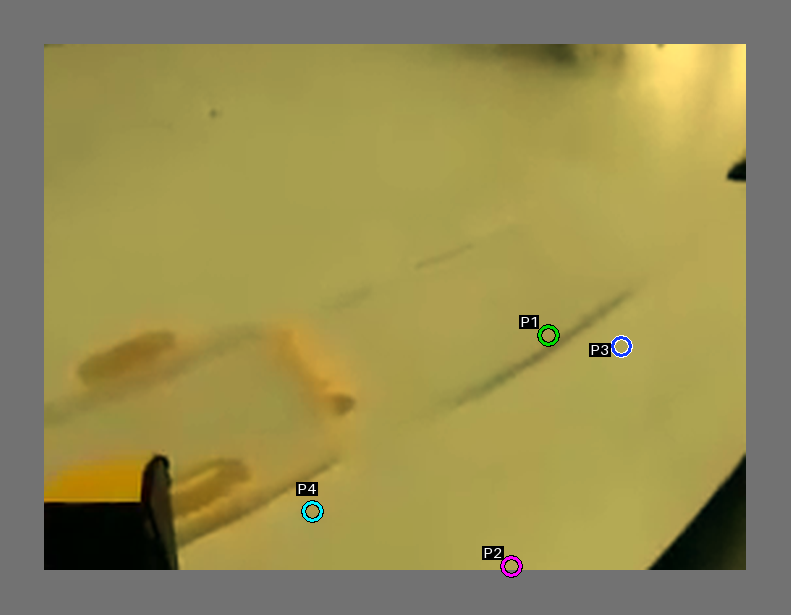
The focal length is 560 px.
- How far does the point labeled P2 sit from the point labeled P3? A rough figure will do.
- 16 centimetres
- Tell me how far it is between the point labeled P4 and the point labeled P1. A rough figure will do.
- 18 centimetres
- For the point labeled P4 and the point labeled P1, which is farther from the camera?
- the point labeled P1
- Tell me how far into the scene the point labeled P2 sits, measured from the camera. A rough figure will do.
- 23 centimetres
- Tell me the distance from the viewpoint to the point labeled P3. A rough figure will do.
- 33 centimetres
